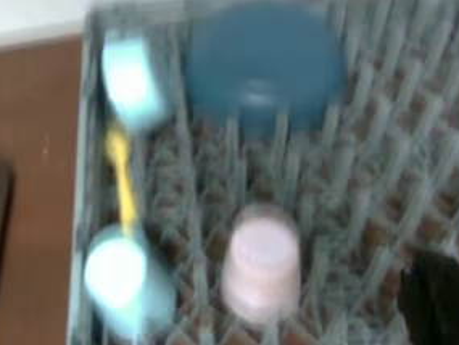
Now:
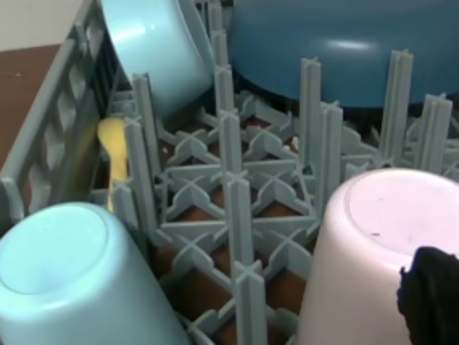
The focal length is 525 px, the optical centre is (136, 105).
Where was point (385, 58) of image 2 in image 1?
[275, 111]
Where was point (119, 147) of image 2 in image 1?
[121, 158]
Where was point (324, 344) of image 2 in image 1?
[230, 289]
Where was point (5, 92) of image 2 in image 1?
[24, 92]
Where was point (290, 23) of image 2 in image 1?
[222, 81]
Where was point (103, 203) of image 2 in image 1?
[115, 195]
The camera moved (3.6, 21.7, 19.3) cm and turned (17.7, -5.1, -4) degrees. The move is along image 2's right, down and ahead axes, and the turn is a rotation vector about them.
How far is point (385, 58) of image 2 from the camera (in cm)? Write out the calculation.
Match in image 1: (275, 111)
Lens distortion: small
Corrected for the turn = (275, 111) rotated by (-17.7, 5.1, 4) degrees = (330, 295)
Disparity in y = 295 - 58 = 237 px
Pixels from centre = 295 - 105 = 190 px
Depth = (focal length * move down - pixels from centre * move ahead) / disparity = (525 * 21.7 - 190 * 19.3) / 237 = (11392.5 - 3667) / 237 = 7725.5 / 237 = 32.6 cm
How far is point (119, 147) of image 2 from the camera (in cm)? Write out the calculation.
Match in image 1: (121, 158)
Lens distortion: small
Corrected for the turn = (121, 158) rotated by (-17.7, 5.1, 4) degrees = (159, 333)
Disparity in y = 333 - 147 = 186 px
Pixels from centre = 333 - 105 = 228 px
Depth = (focal length * move down - pixels from centre * move ahead) / disparity = (525 * 21.7 - 228 * 19.3) / 186 = (11392.5 - 4400.4) / 186 = 6992.1 / 186 = 37.6 cm
